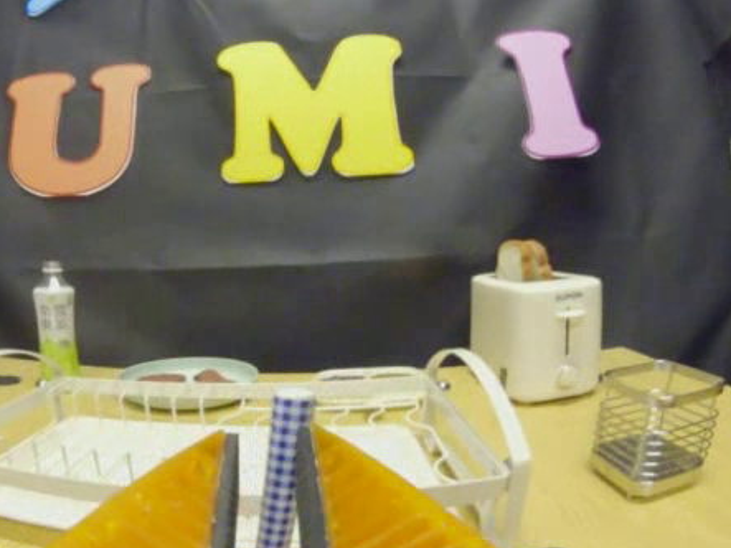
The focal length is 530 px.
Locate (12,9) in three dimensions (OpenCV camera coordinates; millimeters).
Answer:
(-756, -662, 833)

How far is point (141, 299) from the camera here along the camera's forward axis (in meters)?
0.88

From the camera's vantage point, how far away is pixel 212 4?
899 mm

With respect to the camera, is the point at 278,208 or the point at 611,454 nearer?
the point at 611,454

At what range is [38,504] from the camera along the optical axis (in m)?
0.29

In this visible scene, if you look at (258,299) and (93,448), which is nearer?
(93,448)

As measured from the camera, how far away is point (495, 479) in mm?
266

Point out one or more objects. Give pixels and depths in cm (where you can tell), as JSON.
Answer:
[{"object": "dish rack", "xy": [137, 451], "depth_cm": 42.9}, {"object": "basket", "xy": [654, 425], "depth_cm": 34.1}, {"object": "plate", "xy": [183, 373]}, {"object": "checked-handled spoon", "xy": [278, 491]}]

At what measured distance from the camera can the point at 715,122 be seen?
36.97 inches

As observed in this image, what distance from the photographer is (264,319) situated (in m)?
0.91

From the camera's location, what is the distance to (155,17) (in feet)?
2.91

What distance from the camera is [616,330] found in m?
0.96

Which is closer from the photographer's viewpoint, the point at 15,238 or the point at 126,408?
the point at 126,408

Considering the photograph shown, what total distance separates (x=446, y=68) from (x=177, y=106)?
0.53 m

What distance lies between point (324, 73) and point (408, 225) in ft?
1.19

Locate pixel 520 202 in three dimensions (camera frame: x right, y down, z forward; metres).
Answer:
(0.291, -0.145, 0.952)

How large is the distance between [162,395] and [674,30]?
1.28m

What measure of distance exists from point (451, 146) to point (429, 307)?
1.108ft
